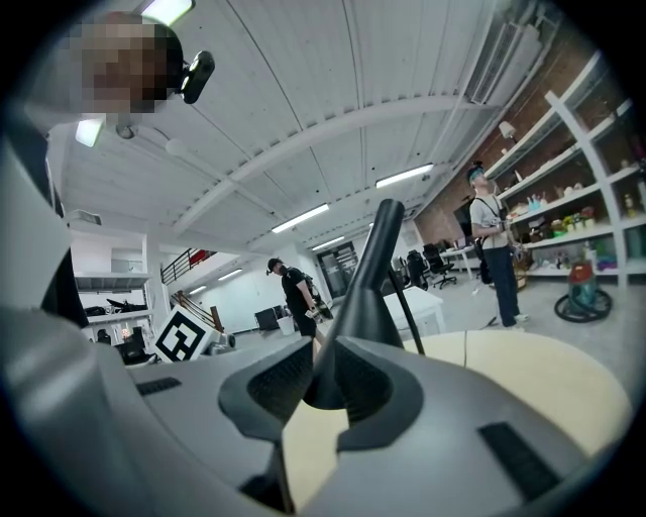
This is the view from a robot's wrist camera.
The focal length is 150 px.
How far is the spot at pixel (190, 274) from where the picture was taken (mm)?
about 4048 millimetres
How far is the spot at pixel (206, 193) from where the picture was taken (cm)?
about 170.5 centimetres
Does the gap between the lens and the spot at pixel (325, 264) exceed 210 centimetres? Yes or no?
yes
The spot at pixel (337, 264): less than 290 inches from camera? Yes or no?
yes
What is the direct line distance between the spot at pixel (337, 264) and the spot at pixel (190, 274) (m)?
about 4.936 metres
